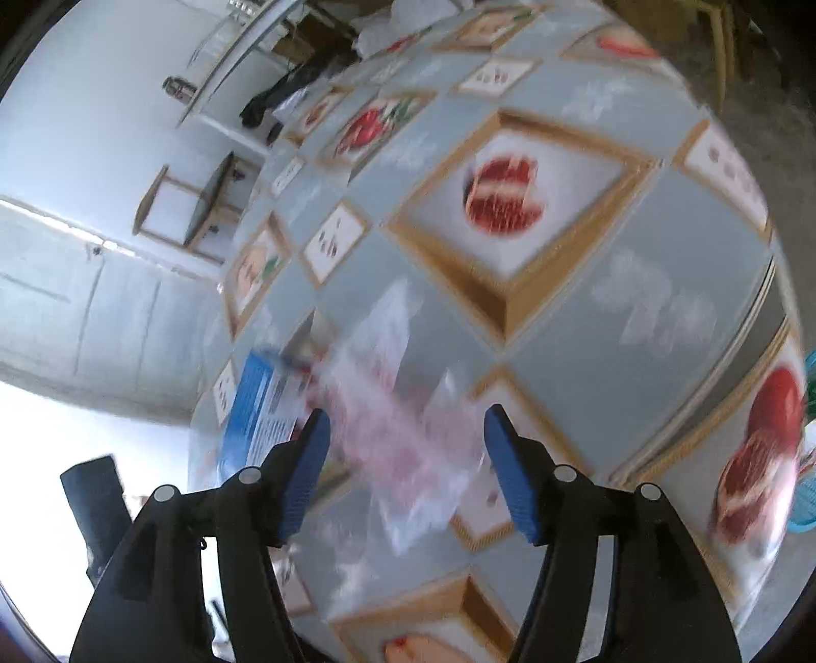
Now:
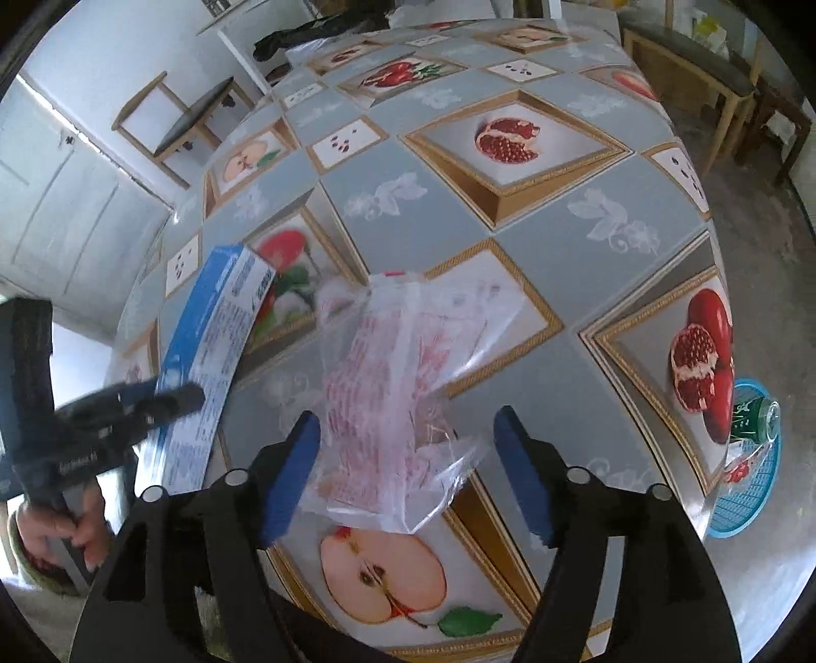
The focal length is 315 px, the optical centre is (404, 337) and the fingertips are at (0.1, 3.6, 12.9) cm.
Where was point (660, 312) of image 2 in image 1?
[715, 432]
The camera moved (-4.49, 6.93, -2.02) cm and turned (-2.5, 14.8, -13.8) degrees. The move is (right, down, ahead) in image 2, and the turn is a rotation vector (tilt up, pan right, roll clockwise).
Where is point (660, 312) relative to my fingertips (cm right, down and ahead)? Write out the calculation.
In image 1: (715, 432)
Lens distortion: too large to triangulate
Depth ≈ 11.9 cm
Right of the camera ≈ 12.9 cm
Down from the camera ≈ -1.2 cm
From the fingertips = (right, down, depth) - fingertips = (12.9, -1.2, 11.9) - (0.1, 3.6, 12.9) = (12.8, -4.8, -1.0) cm
Between the fingers? no
